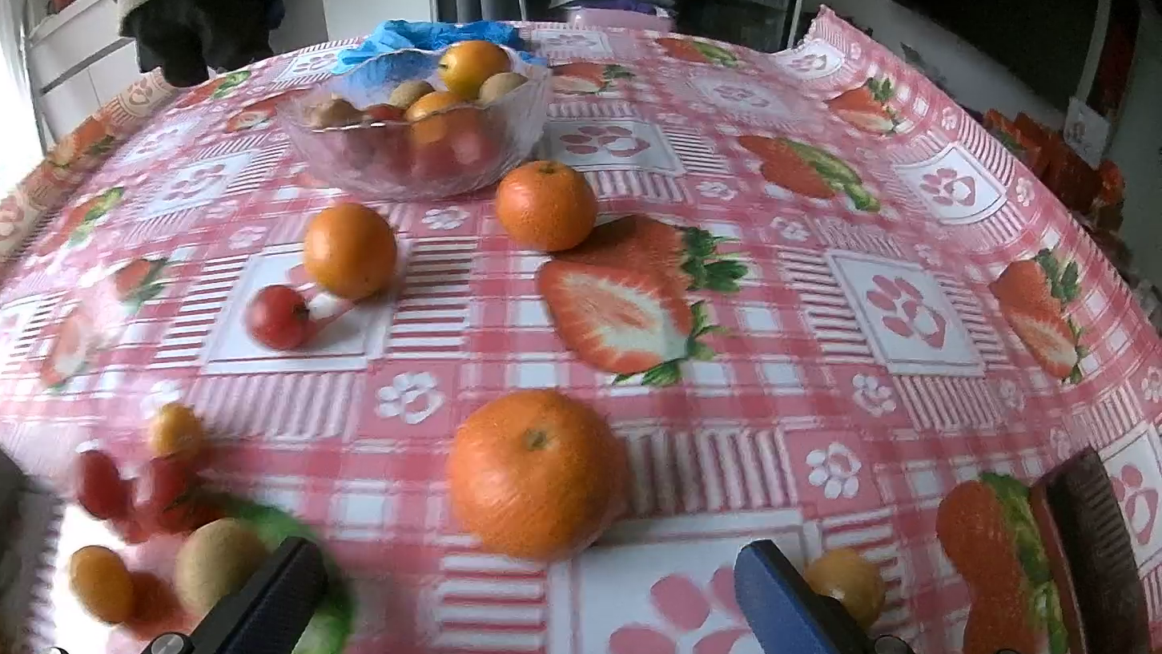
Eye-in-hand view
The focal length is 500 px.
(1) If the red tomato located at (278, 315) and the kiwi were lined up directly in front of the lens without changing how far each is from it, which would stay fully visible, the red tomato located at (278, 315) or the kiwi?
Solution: the kiwi
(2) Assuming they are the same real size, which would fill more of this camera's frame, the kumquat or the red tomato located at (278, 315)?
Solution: the kumquat
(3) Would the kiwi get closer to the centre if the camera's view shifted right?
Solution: no
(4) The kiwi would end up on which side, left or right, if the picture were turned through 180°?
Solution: right
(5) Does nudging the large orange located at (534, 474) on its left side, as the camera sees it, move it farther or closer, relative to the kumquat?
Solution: closer
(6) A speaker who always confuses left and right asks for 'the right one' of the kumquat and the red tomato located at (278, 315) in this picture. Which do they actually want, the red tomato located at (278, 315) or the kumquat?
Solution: the red tomato
